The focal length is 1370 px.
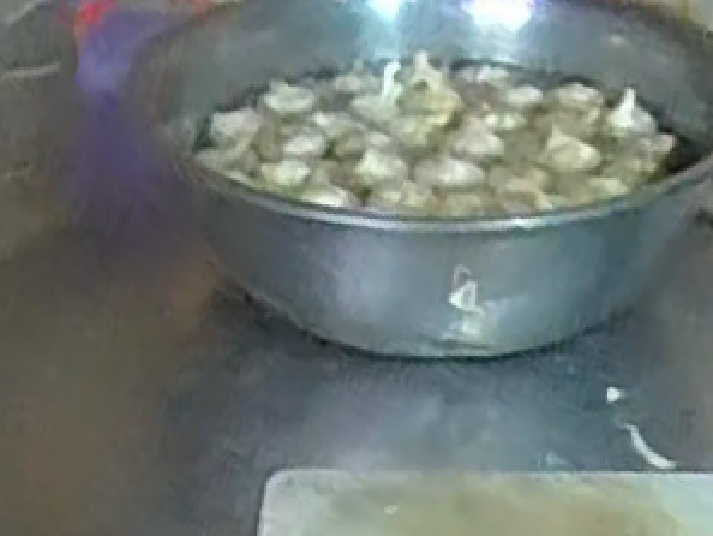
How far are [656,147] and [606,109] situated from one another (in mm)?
58

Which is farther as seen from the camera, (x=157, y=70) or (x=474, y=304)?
(x=157, y=70)

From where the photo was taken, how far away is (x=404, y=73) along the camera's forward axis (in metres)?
1.124

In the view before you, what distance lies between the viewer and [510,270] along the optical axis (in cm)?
85.7

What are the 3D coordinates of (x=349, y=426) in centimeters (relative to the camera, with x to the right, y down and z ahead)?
(-0.5, 11.2, 96.6)

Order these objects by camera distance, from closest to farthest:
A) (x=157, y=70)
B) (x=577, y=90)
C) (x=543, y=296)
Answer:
1. (x=543, y=296)
2. (x=157, y=70)
3. (x=577, y=90)

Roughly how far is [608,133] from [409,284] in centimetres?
27.1

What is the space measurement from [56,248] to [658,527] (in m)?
0.574

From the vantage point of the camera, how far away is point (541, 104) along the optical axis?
1.077 metres

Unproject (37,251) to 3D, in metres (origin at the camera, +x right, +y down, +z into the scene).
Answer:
(-0.266, -0.013, 1.166)

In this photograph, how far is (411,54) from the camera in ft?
3.719

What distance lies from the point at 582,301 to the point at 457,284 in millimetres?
93

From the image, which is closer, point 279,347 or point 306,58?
point 279,347

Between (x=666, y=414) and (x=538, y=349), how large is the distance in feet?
0.338

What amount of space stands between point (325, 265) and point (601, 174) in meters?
0.244

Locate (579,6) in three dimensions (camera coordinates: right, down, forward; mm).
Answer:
(183, -214, 1129)

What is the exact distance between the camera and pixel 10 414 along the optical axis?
1.070m

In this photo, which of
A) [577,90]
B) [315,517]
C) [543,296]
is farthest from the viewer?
[577,90]

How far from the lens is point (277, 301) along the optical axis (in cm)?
92.5

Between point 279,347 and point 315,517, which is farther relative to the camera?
point 279,347

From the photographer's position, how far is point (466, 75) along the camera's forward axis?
3.799ft

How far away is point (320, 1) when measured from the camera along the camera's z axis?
1.110 m

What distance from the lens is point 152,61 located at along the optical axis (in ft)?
3.354
